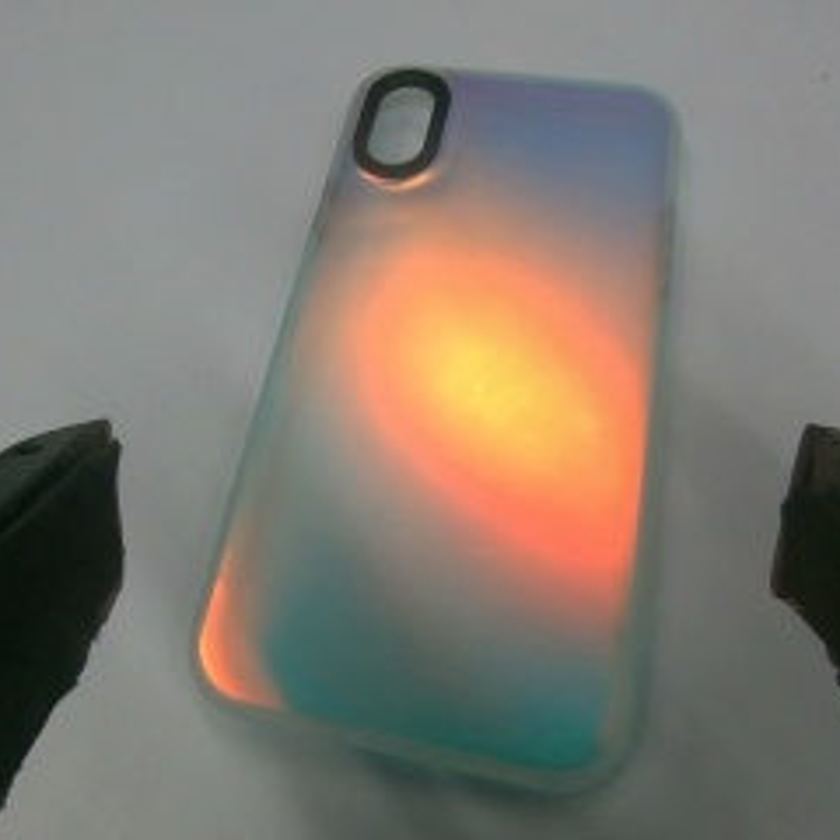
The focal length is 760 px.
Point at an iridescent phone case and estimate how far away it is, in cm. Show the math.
Pixel: (425, 607)
Edge pixels: (267, 374), (647, 450)
Size in pixels = √((647 - 267)² + (450 - 374)²) = 388 px
Physical size ≈ 7.5 cm
Depth = focal length × physical size / size in pixels = 760 × 7.5 / 388 = 14.7 cm
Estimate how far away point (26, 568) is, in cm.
6.3
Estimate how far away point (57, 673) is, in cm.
7.0
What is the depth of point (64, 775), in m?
0.130
